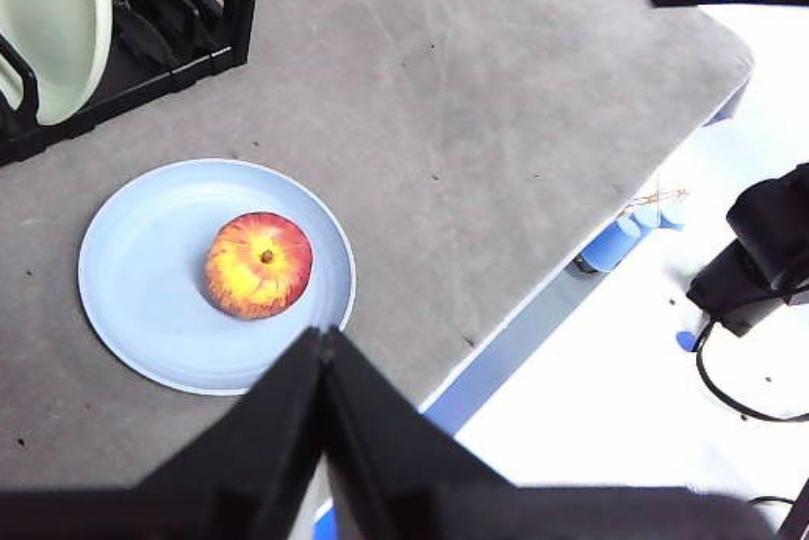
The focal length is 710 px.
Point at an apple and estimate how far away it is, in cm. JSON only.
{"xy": [258, 260], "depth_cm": 49.9}
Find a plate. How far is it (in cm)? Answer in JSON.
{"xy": [147, 240], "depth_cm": 53.8}
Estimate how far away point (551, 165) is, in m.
0.676
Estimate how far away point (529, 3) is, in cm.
82.5
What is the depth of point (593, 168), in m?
0.685
